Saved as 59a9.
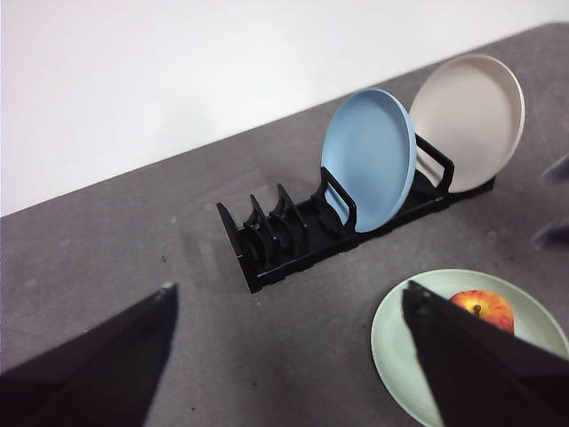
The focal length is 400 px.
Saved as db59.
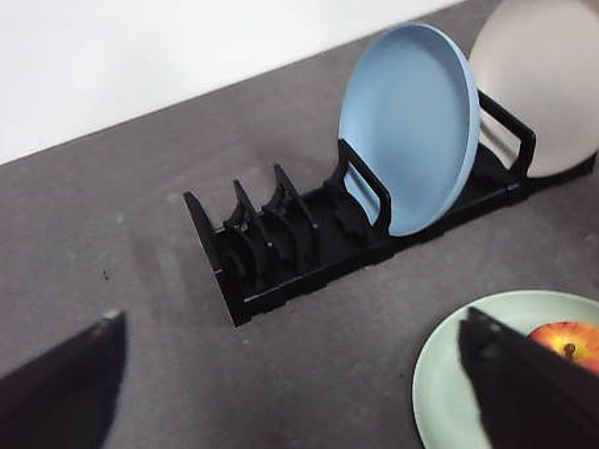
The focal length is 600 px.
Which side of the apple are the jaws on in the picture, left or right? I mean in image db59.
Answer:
left
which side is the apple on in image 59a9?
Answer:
right
